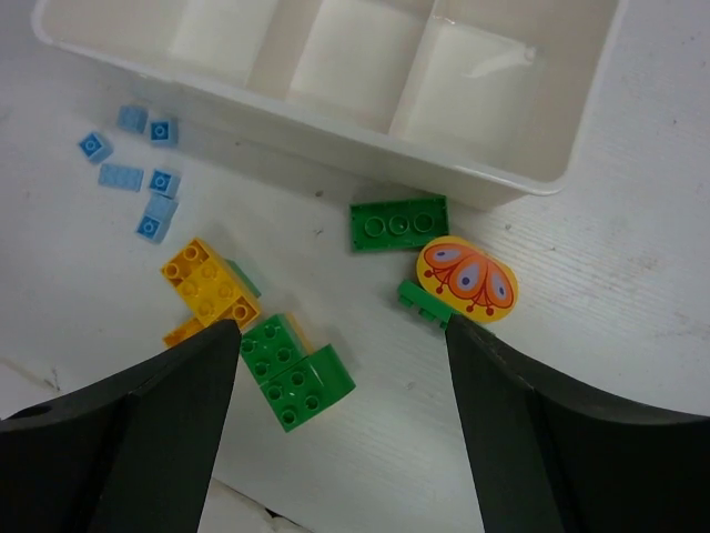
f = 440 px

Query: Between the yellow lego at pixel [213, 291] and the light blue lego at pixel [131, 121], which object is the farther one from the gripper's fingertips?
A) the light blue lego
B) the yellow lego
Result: A
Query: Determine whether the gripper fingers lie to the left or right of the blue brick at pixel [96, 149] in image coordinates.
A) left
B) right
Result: B
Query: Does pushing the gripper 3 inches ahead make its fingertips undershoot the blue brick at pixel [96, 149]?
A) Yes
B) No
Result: A
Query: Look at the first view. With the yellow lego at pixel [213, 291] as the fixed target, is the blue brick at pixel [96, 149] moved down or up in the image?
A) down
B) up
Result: A
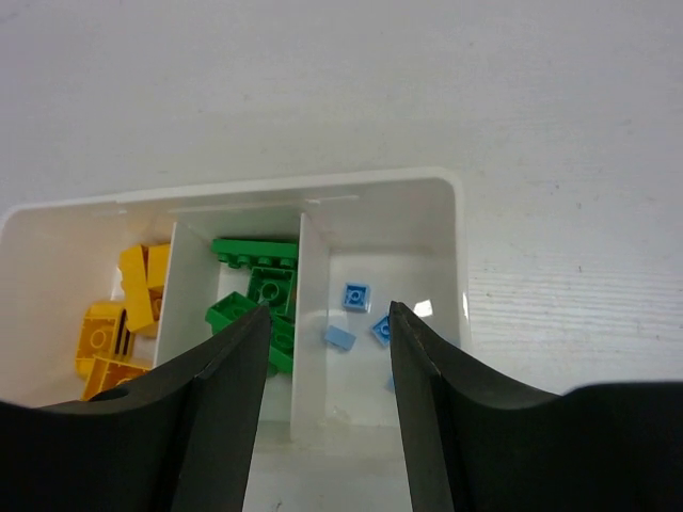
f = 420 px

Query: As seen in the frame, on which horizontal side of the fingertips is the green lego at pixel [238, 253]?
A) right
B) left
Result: B
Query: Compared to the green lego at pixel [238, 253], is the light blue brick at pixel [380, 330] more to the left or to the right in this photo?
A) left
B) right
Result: B
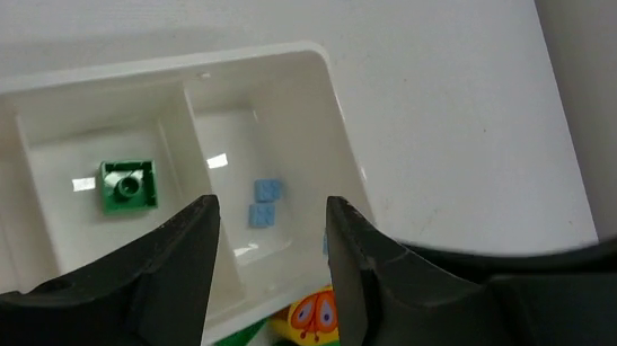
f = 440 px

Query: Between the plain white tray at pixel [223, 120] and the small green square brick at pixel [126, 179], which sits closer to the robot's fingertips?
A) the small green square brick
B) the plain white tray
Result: A
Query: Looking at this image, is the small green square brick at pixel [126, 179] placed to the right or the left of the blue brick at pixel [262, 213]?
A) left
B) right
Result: A
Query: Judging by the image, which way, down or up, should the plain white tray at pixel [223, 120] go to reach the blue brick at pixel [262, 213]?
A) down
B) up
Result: A
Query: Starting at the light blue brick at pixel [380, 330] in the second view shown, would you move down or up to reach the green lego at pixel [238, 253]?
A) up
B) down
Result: A
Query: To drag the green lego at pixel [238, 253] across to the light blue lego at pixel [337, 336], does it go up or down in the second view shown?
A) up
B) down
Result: B
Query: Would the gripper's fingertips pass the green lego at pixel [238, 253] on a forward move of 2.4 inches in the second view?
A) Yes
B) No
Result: B
